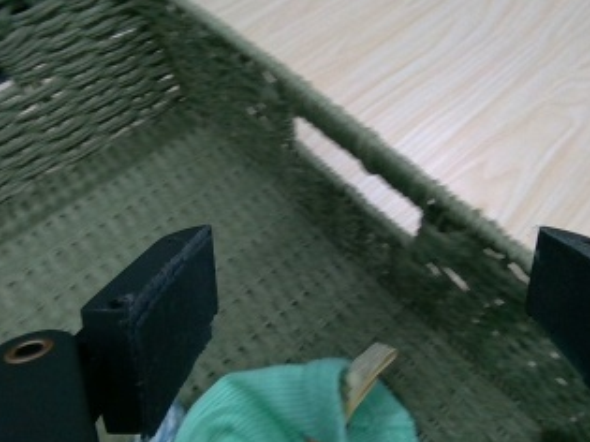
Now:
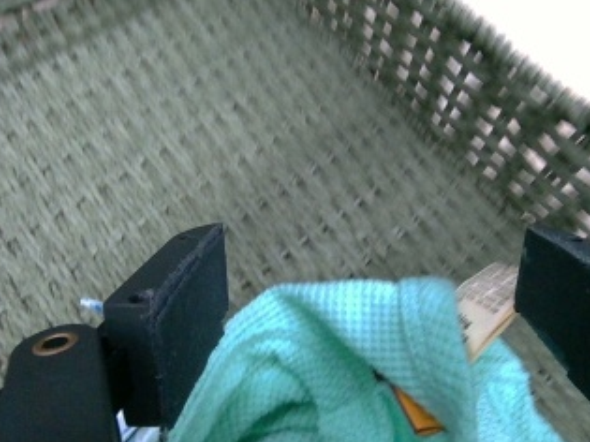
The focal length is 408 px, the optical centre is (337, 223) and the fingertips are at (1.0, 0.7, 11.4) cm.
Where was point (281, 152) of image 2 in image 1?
[235, 269]
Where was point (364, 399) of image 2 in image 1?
out of view
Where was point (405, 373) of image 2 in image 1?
[309, 427]
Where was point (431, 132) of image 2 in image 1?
[342, 244]
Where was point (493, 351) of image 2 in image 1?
[388, 406]
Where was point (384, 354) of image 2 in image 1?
[296, 415]
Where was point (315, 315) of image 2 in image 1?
[254, 393]
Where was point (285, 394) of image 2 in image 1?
out of view
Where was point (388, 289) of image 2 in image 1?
[298, 370]
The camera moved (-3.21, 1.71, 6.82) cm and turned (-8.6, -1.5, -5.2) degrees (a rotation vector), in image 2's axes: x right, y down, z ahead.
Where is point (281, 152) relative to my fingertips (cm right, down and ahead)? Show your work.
Same point in image 1: (235, 269)
Lens distortion: small
With the camera's turn undone = (235, 269) rotated by (8.6, 1.5, 5.2) degrees = (246, 199)
Parallax in y = 199 − 152 = 47 px
Pixels from centre = 199 − 223 = -24 px
Depth = (focal length × move down − pixels from centre × move ahead) / parallax = (408 × 1.71 − (-24) × 6.82) / 47 = (697.68 − (-163.68)) / 47 = 861.36 / 47 = 18.3 cm
Right of the camera = (x − centre x) × depth / focal length = (281 − 337) × 18.3 / 408 = -2.5 cm
Down from the camera = (y − centre y) × depth / focal length = (152 − 223) × 18.3 / 408 = -3.2 cm
From the fingertips = (right, down, depth) − fingertips = (-2.5, -3.2, 18.3) − (1.0, 0.7, 11.4) = (-3.5, -3.9, 6.9) cm
If I closed now, would that point be between the fingertips? no
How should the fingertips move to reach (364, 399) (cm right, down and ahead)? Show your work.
Same point in image 1: out of view, so can't triangulate
Depth ≈ 13.2 cm
Right of the camera = (x − centre x) × depth / focal length = (364 − 337) × 13.2 / 408 = 0.9 cm
Down from the camera = (y − centre y) × depth / focal length = (399 − 223) × 13.2 / 408 = 5.7 cm
From the fingertips = (right, down, depth) − fingertips = (0.9, 5.7, 13.2) − (1.0, 0.7, 11.4) = (-0.1, 5.0, 1.8) cm
If I closed now, would that point be between the fingertips? no
